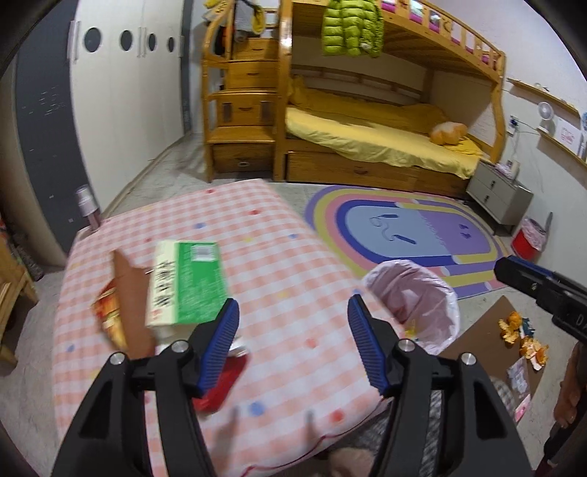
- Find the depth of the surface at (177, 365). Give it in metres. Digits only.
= 0.063
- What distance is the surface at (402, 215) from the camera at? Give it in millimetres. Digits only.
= 1219
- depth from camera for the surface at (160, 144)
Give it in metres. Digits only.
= 1.598
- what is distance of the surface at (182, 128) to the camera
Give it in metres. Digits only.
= 2.007
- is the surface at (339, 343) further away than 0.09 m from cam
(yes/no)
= yes
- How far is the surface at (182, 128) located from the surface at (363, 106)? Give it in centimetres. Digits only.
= 195.3
